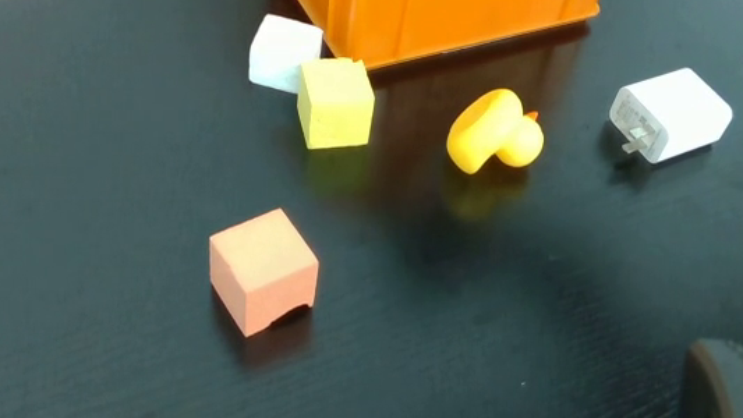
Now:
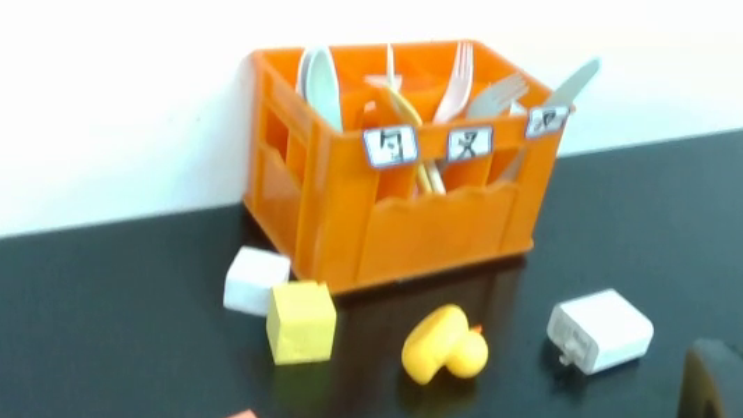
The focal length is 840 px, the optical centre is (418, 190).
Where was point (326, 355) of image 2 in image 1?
[364, 141]
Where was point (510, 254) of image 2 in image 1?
[573, 21]
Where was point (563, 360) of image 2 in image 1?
[627, 147]
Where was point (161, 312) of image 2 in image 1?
[179, 86]
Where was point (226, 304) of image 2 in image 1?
[252, 78]
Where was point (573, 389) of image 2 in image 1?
[635, 179]
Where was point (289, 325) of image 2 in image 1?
[321, 108]
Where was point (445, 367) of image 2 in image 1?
[495, 155]
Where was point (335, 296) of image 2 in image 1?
[373, 73]
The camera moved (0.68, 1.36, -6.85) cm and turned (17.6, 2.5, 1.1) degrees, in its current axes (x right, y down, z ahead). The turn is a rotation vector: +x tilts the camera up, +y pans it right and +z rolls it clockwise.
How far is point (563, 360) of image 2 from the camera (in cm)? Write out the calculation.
Match in image 1: (627, 147)
Lens distortion: small
With the camera's turn undone = (627, 147) rotated by (-17.6, -2.5, -1.1) degrees = (596, 405)
Shift in y = 405 − 360 = 45 px
Pixels from centre = 405 − 190 = 215 px
Depth = (focal length × move down − pixels from centre × move ahead) / shift = (840 × 1.36 − 215 × (-6.85)) / 45 = (1142.4 − (-1472.75)) / 45 = 2615.15 / 45 = 58.1 cm
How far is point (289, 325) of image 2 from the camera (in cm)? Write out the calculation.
Match in image 1: (321, 108)
Lens distortion: small
With the camera's turn undone = (321, 108) rotated by (-17.6, -2.5, -1.1) degrees = (282, 372)
Shift in y = 372 − 325 = 47 px
Pixels from centre = 372 − 190 = 182 px
Depth = (focal length × move down − pixels from centre × move ahead) / shift = (840 × 1.36 − 182 × (-6.85)) / 47 = (1142.4 − (-1246.7)) / 47 = 2389.1 / 47 = 50.8 cm
